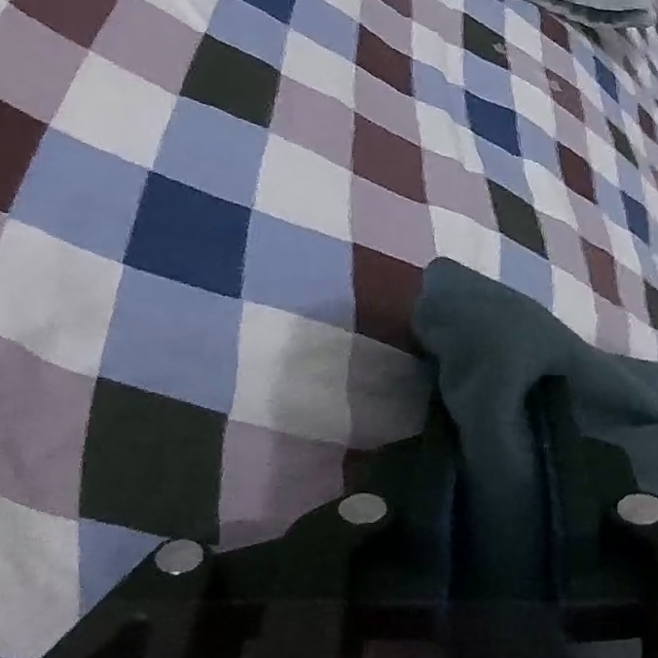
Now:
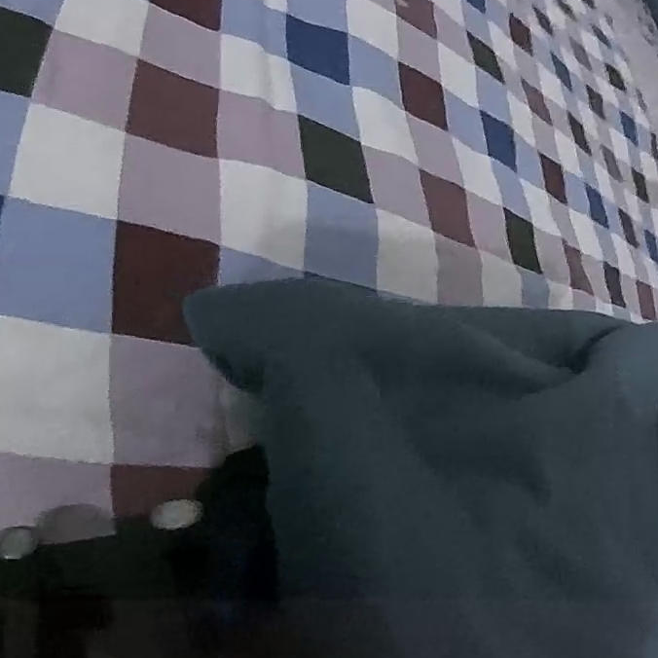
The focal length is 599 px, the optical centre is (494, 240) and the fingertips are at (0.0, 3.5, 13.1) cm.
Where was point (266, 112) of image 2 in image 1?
[460, 171]
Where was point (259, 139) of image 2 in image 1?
[458, 193]
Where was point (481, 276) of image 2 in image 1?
[628, 333]
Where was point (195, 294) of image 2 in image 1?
[422, 297]
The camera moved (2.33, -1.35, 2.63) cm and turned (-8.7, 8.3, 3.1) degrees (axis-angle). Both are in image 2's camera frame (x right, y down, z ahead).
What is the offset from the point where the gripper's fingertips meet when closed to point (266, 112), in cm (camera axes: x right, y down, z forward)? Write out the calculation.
Same point in image 1: (460, 171)
Lens distortion: too large to triangulate
Estimated depth: about 15.4 cm
Right of the camera: about -6.3 cm
Down from the camera: about -3.5 cm
Offset = (right, down, depth) - fingertips = (-6.3, -3.5, 15.4) - (0.0, 3.5, 13.1) = (-6.3, -7.0, 2.3) cm
Between the fingers? no
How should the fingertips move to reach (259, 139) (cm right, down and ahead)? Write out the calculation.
Same point in image 1: (458, 193)
Lens distortion: too large to triangulate
Estimated depth: about 14.7 cm
Right of the camera: about -6.2 cm
Down from the camera: about -2.6 cm
Offset = (right, down, depth) - fingertips = (-6.2, -2.6, 14.7) - (0.0, 3.5, 13.1) = (-6.2, -6.1, 1.6) cm
Between the fingers? no
